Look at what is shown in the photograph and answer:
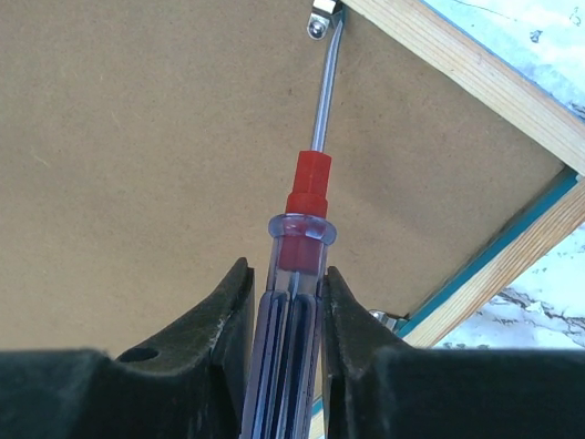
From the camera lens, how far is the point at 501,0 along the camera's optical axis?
0.150 m

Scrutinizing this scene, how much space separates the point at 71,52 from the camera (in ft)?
0.620

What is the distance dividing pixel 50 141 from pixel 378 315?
18.9cm

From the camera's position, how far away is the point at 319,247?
133 millimetres

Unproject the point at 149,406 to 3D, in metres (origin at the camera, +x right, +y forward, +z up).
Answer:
(-0.014, 0.044, -0.019)

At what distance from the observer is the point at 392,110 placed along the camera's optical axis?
0.579 ft

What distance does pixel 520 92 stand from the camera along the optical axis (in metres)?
0.154

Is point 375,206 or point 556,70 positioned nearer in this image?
point 556,70

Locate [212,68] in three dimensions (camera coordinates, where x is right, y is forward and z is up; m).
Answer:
(-0.033, 0.181, 0.063)

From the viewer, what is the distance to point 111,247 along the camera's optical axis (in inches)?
9.58

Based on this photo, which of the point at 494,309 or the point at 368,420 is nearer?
the point at 368,420

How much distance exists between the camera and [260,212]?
0.702 feet

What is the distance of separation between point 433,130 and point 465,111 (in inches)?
0.56

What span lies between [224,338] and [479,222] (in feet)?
0.493

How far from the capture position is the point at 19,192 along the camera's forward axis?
236mm

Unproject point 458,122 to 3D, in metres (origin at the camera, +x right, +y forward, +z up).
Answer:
(0.068, 0.174, 0.040)

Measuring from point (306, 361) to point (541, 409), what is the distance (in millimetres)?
91

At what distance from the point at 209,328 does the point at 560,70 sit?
15.6 cm

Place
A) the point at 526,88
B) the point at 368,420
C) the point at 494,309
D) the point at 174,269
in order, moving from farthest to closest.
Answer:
the point at 174,269 > the point at 494,309 > the point at 526,88 > the point at 368,420

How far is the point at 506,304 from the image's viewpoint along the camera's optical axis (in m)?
0.217

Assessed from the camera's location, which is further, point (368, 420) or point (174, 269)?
point (174, 269)

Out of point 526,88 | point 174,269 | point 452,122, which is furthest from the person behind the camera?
point 174,269

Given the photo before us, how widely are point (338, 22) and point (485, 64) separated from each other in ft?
0.184
